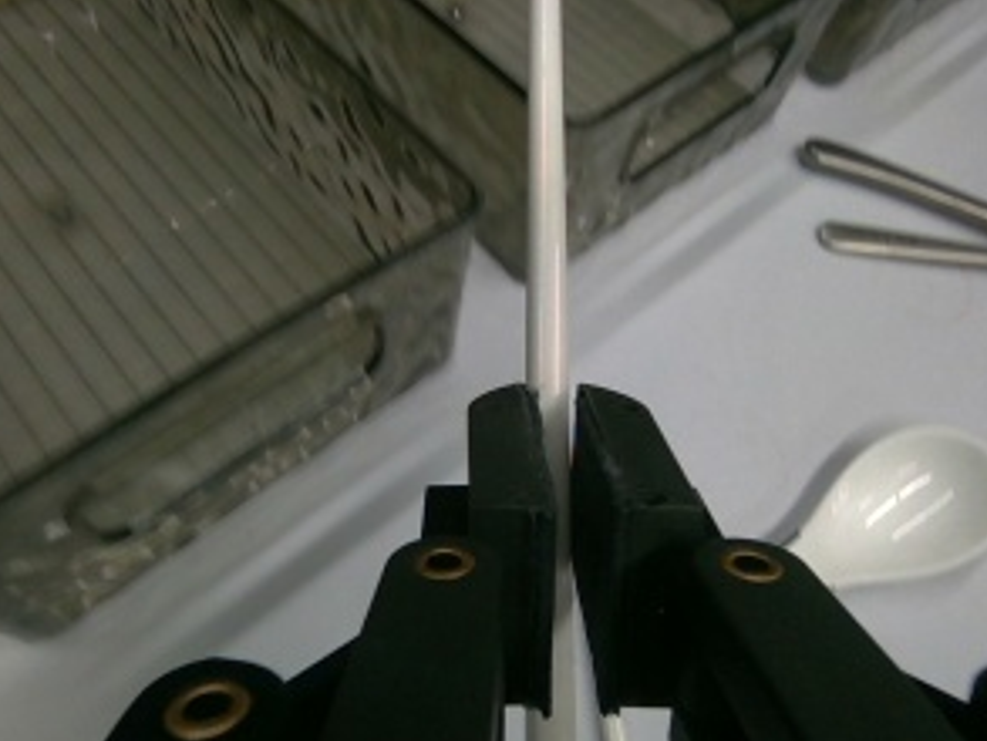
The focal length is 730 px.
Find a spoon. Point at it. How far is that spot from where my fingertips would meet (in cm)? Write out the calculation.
Where the fingertips would meet: pixel (550, 449), depth ≈ 11.4 cm
Spoon: pixel (907, 520), depth ≈ 24.3 cm
Forward = object depth − fingertip depth = 24.3 − 11.4 = 12.9 cm
Right of the fingertips ≈ 13.0 cm
Down from the fingertips ≈ 3.2 cm
Straight-line distance = √(forward² + right² + down²) = √(12.9² + 13.0² + 3.2²) = 18.6 cm
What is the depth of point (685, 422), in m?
0.251
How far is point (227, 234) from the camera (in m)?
0.261
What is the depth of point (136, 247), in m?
0.256
